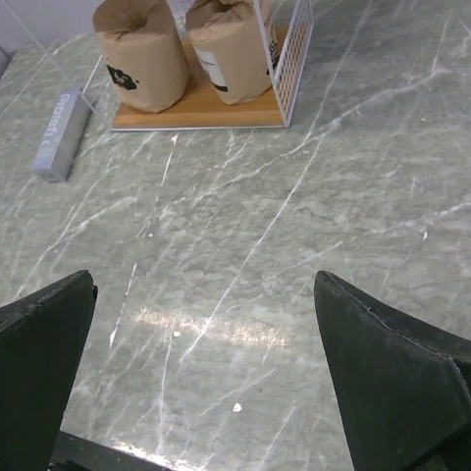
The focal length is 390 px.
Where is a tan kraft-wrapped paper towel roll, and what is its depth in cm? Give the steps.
Location: (140, 43)
Edge pixels: (106, 64), (180, 41)
Span in the image = sqrt((180 - 106)**2 + (64 - 41)**2) = 77 px
Physical span ~ 10.8 cm
Distance = focal length * physical span / span in the image = 390 * 10.8 / 77 = 54.7 cm
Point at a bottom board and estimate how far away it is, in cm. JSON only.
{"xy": [199, 108], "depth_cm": 57.6}
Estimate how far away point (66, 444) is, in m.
0.439
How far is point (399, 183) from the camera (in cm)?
43.4
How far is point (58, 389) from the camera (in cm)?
11.7
